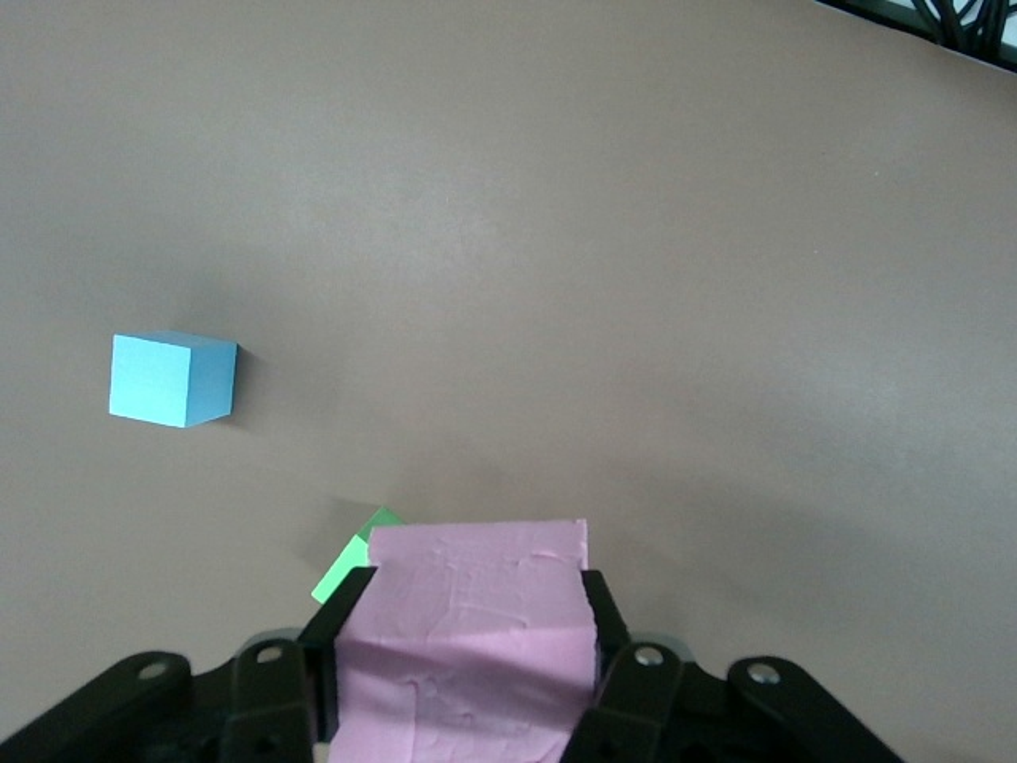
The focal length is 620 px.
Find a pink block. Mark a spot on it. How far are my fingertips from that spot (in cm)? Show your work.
Where the fingertips would meet: pixel (474, 621), depth ≈ 16.4 cm
Pink block: pixel (464, 638), depth ≈ 12.7 cm
Ahead = object depth - fingertip depth = 12.7 - 16.4 = -3.7 cm
Right of the fingertips ≈ 0.0 cm
Down from the fingertips ≈ -1.1 cm
Total distance = √(ahead² + right² + down²) = √((-3.7)² + 0.0² + (-1.1)²) = 3.9 cm
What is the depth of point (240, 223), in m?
0.476
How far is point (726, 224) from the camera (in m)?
0.440
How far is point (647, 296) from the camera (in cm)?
45.2
